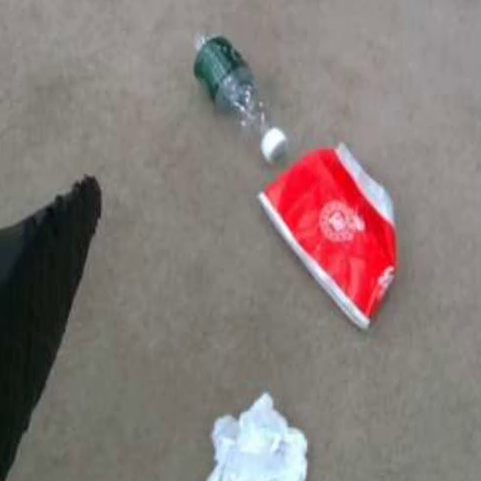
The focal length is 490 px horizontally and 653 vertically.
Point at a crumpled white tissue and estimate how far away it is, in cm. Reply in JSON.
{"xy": [256, 457], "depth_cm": 40.7}
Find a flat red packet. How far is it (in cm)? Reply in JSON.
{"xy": [333, 233], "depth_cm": 52.7}
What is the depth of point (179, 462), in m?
0.419
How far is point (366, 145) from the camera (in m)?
0.652
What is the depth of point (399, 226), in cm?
58.1
